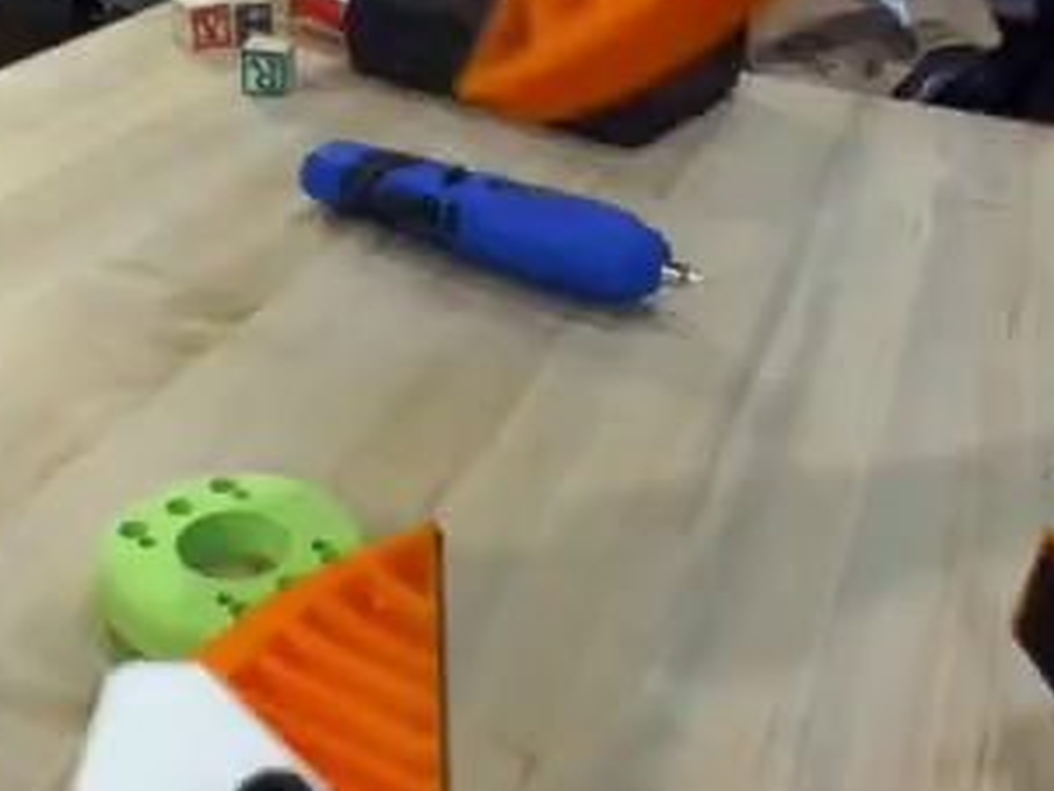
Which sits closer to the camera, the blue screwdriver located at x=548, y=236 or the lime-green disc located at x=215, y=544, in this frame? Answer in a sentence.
Out of the blue screwdriver located at x=548, y=236 and the lime-green disc located at x=215, y=544, closest to the camera is the lime-green disc.
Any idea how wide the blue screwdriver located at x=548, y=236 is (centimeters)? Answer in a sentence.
Measured across, the blue screwdriver located at x=548, y=236 comes to 4.4 cm.
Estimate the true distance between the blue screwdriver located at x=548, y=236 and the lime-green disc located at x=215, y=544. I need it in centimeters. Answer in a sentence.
The actual distance between the blue screwdriver located at x=548, y=236 and the lime-green disc located at x=215, y=544 is close to 25.5 cm.
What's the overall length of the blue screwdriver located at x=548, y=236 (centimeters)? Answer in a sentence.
The longest measurement of the blue screwdriver located at x=548, y=236 is around 21.6 cm.
